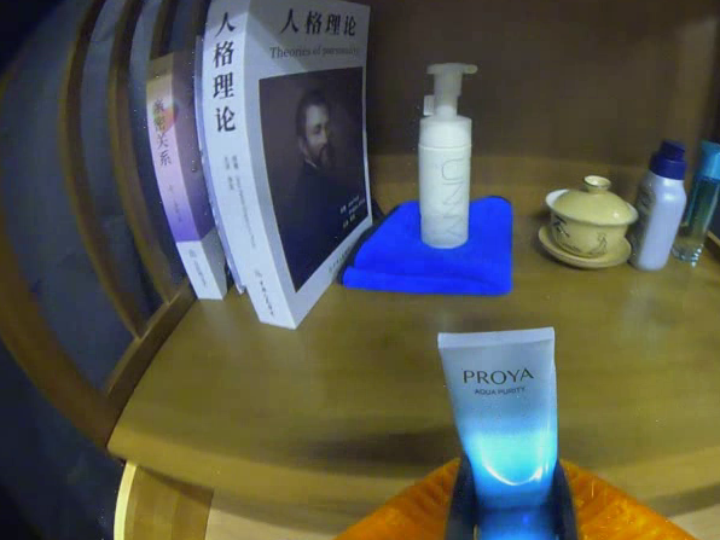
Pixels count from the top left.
<question>The white pump bottle — depth (m)? No need to be exact. It may not be in the frame, in which case answer 'not visible'.</question>
<answer>0.29</answer>
<question>Which one is closer to the lens, the blue-and-white tube or the spot at (358, 65), in this image? It may not be in the frame, in which case answer 'not visible'.</question>
<answer>blue-and-white tube</answer>
<question>What's the range from the camera to the saucer (m)? No need to be exact. It may not be in the frame, in which case answer 'not visible'.</question>
<answer>0.29</answer>
